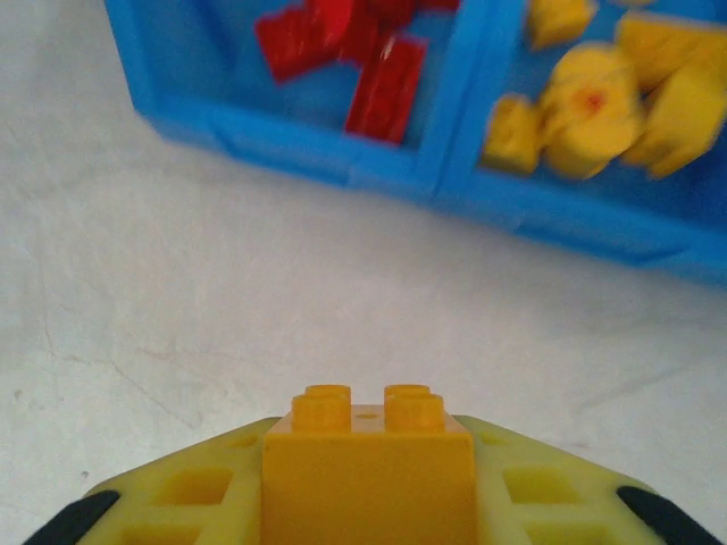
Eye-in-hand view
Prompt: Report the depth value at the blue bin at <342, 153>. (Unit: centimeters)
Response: The blue bin at <342, 153> sits about 20.6 centimetres away.

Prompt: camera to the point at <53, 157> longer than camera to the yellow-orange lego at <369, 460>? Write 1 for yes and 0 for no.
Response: 1

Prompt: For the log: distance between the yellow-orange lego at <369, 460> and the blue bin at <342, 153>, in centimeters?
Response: I get 16.3 centimetres.

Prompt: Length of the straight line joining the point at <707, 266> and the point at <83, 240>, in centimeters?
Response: Estimated: 32.5 centimetres.

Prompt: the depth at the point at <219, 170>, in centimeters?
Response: It's about 26.8 centimetres away.

